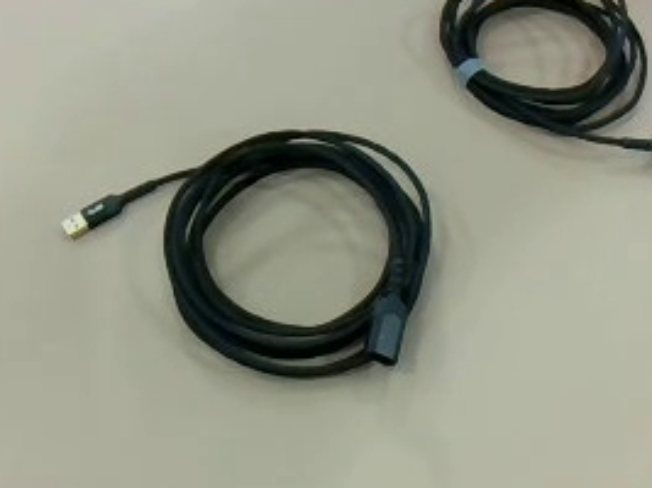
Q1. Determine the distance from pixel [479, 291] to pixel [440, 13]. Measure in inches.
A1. My estimate is 8.2 in.

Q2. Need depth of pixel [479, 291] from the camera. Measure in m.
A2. Pixel [479, 291] sits about 0.471 m away.

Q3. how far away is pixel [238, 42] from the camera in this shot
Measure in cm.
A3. I'd say 57.0 cm.

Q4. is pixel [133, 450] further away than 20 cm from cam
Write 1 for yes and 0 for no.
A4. 1

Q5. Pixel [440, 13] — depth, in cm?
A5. I'd estimate 57.6 cm.

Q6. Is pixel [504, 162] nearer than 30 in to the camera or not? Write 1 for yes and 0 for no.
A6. 1

